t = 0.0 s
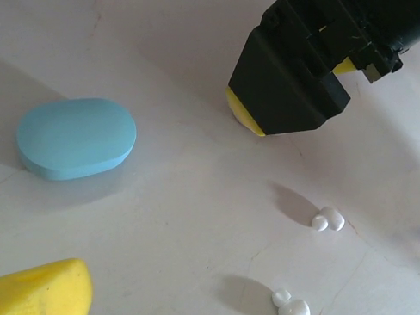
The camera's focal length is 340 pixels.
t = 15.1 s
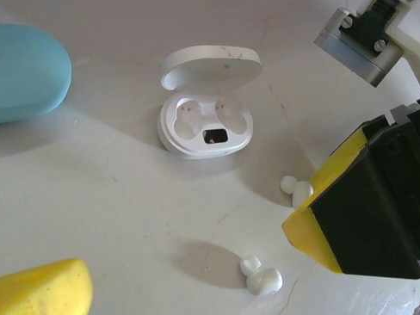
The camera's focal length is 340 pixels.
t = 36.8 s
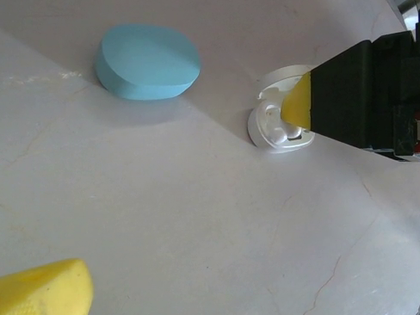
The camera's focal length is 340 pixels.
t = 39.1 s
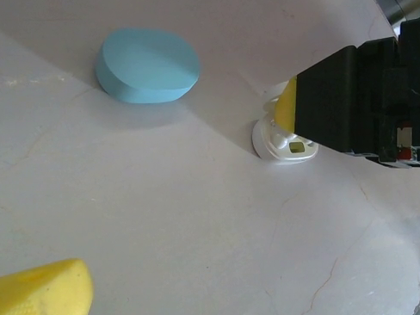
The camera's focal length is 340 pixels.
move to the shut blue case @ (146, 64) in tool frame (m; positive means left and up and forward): (0.062, 0.033, 0.122)
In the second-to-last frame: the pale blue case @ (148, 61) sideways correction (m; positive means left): 0.061
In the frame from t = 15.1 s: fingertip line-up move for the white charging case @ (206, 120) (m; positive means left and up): (0.030, 0.002)
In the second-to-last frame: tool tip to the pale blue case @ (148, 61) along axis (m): 0.121
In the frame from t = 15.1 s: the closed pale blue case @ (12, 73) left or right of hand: left
